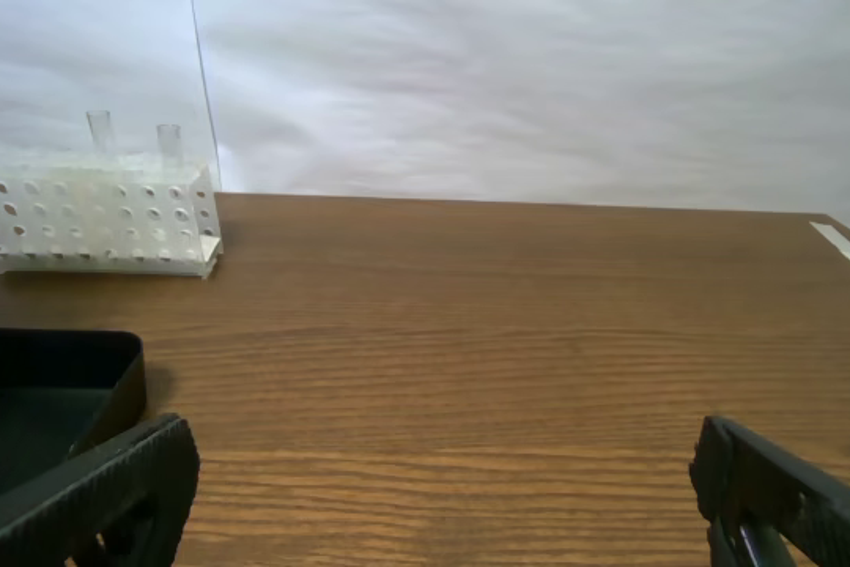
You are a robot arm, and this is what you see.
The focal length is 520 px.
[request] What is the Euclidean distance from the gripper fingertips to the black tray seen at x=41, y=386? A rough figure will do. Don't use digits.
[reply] Three hundred forty-four millimetres
